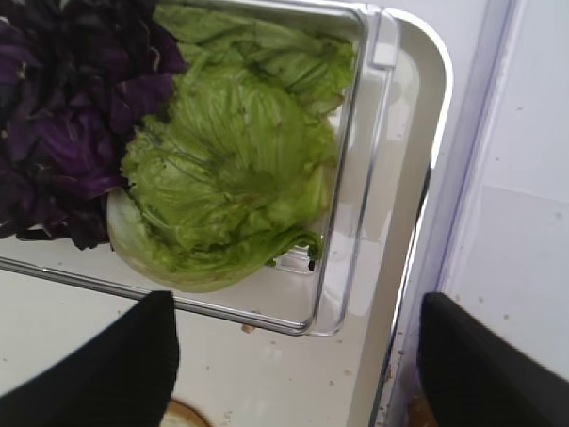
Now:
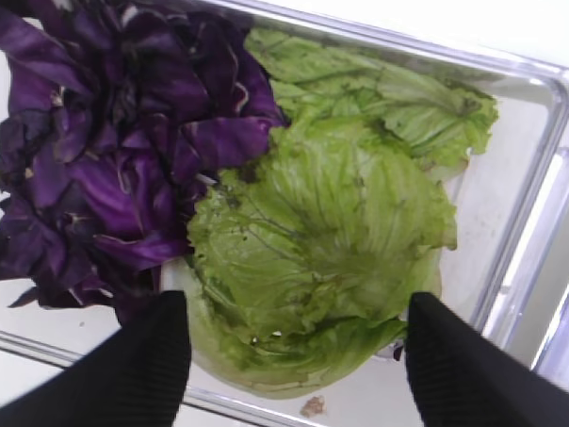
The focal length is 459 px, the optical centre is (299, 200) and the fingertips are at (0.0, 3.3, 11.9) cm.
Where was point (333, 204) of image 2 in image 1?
[225, 130]
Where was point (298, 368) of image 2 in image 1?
[216, 268]
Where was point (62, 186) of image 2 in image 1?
[30, 143]
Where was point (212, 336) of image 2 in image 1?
[148, 250]
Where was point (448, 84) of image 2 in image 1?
[316, 34]
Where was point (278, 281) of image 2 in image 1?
[195, 200]
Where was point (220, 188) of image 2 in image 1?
[145, 129]
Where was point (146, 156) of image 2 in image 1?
[89, 111]
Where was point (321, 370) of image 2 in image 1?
[234, 269]
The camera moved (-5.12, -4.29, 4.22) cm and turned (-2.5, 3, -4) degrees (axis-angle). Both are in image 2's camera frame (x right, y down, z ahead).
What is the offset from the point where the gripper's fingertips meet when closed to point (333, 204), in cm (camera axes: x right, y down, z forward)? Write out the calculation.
In image 1: (225, 130)
Lens distortion: small
With the camera's turn undone = (225, 130) rotated by (2.5, -3, 4) degrees = (205, 103)
Shift in x = 205 - 333 = -128 px
Pixels from centre = 205 - 299 = -94 px
Depth = (focal length * move right - pixels from centre * move ahead) / shift = (459 * (-5.12) - (-94) * 4.22) / (-128) = (-2350.08 - (-396.68)) / (-128) = -1953.4 / (-128) = 15.3 cm
Right of the camera = (x - centre x) * depth / focal length = (333 - 299) * 15.3 / 459 = 1.1 cm
Down from the camera = (y - centre y) * depth / focal length = (204 - 200) * 15.3 / 459 = 0.1 cm
Offset = (right, down, depth) - fingertips = (1.1, 0.1, 15.3) - (0.0, 3.3, 11.9) = (1.1, -3.2, 3.4) cm
Between the fingers? no
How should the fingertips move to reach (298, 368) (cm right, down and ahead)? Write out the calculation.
In image 1: (216, 268)
Lens distortion: small
With the camera's turn undone = (216, 268) rotated by (2.5, -3, 4) degrees = (188, 241)
Shift in y = 241 - 368 = -127 px
Pixels from centre = 241 - 200 = 41 px
Depth = (focal length * move down - pixels from centre * move ahead) / shift = (459 * (-4.29) - 41 * 4.22) / (-127) = (-1969.11 - 173.02) / (-127) = -2142.13 / (-127) = 16.9 cm
Right of the camera = (x - centre x) * depth / focal length = (298 - 299) * 16.9 / 459 = 0.0 cm
Down from the camera = (y - centre y) * depth / focal length = (368 - 200) * 16.9 / 459 = 6.2 cm
Offset = (right, down, depth) - fingertips = (0.0, 6.2, 16.9) - (0.0, 3.3, 11.9) = (0.0, 2.9, 5.0) cm
Between the fingers? no
